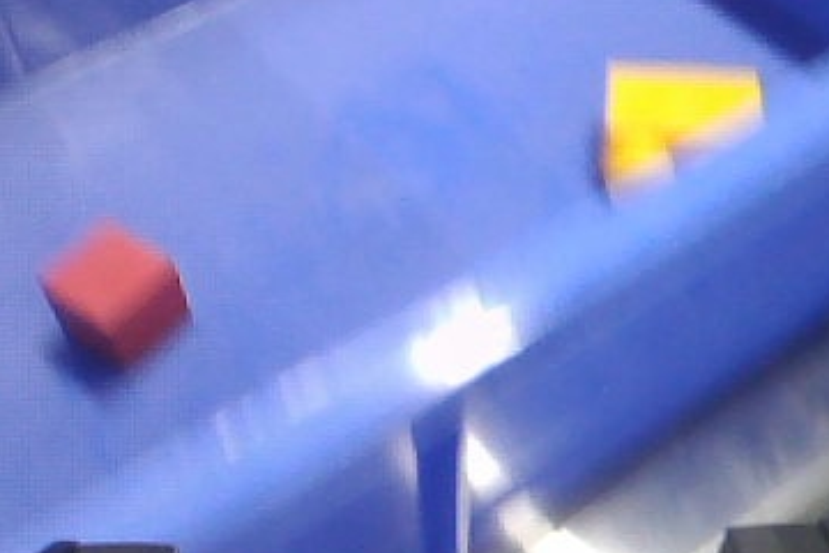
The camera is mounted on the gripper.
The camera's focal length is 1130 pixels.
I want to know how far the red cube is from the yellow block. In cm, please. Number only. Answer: 22.9
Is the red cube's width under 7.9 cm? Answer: yes
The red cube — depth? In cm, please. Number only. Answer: 40.7
